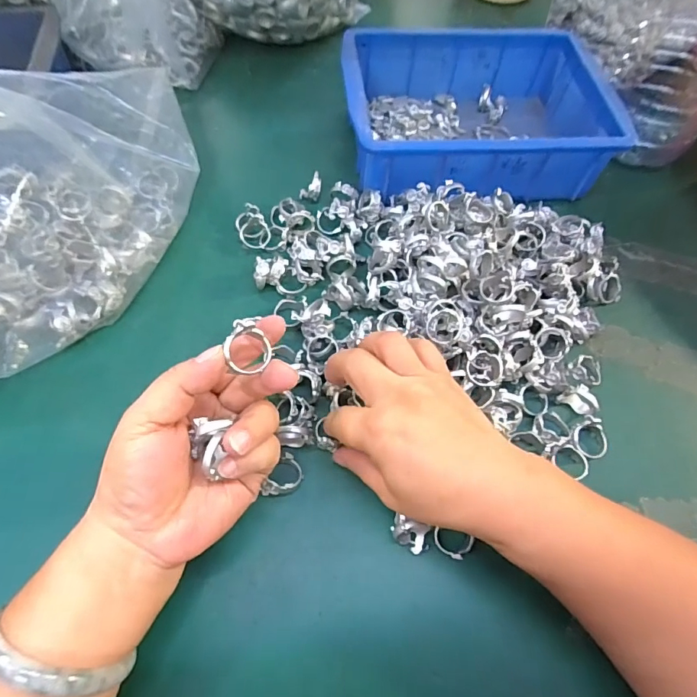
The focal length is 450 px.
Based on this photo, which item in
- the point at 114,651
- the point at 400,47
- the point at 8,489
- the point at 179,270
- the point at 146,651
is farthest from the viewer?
the point at 400,47

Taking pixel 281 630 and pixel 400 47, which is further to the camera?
pixel 400 47

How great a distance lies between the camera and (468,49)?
462 mm

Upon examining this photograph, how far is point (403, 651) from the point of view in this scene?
0.256 metres

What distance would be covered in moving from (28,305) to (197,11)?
39.1cm

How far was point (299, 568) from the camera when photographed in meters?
0.273

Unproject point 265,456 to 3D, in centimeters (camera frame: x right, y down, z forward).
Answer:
(-4.3, 5.6, 23.2)

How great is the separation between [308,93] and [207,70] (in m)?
0.120

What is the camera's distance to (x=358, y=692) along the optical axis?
0.808 ft

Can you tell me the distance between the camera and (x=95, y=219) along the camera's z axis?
0.356 meters

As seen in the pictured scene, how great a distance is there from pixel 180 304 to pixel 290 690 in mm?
276

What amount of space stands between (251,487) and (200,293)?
0.192 m

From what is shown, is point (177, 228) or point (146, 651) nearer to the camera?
point (146, 651)

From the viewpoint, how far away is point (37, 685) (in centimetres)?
18.1

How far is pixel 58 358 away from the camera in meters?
0.330

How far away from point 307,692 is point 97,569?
0.131 m

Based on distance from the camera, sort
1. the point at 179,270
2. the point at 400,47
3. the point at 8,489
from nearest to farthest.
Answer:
the point at 8,489, the point at 179,270, the point at 400,47

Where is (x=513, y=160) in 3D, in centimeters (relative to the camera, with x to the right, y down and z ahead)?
(14.4, -16.4, 39.3)

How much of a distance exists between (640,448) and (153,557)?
1.064 ft

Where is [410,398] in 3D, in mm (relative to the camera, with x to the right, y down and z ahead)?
(33, 27, 242)

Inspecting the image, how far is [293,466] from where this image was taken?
0.300 metres

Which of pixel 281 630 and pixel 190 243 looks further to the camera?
pixel 190 243

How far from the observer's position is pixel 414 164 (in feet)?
1.266
